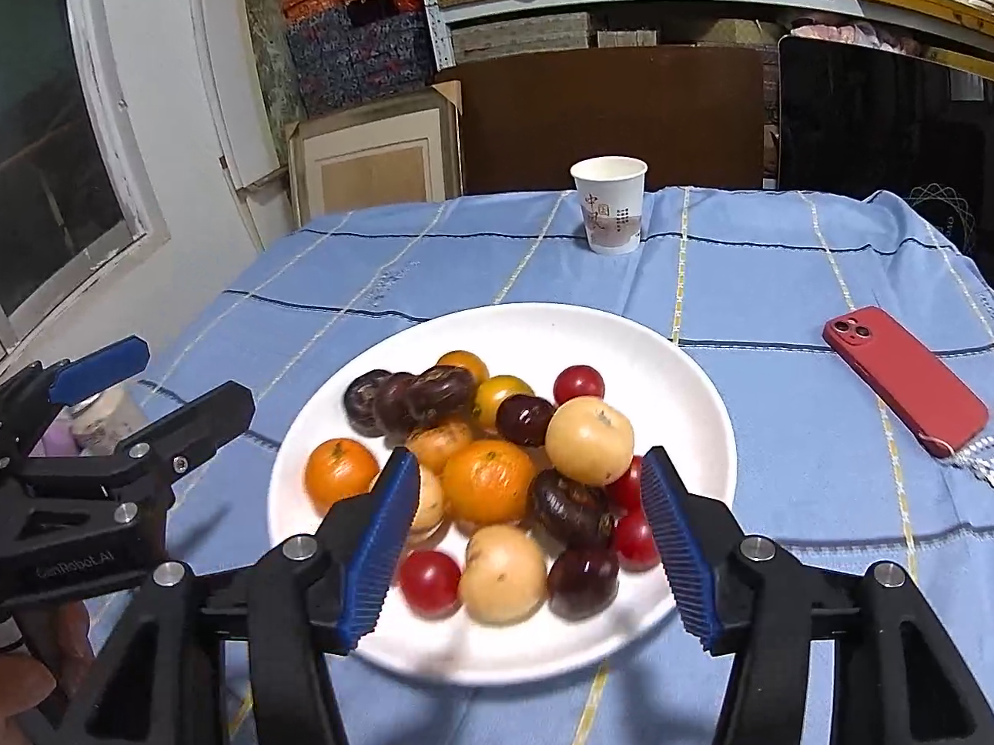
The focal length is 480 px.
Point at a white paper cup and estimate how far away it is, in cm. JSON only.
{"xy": [607, 181], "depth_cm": 40.6}
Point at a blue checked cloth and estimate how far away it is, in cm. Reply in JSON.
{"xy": [741, 254], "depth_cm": 43.1}
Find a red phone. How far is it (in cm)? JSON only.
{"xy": [903, 372], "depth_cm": 26.3}
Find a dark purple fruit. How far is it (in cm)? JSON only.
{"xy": [582, 584], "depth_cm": 17.5}
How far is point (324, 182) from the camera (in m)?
1.379
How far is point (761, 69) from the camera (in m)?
0.956
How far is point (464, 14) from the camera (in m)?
1.088
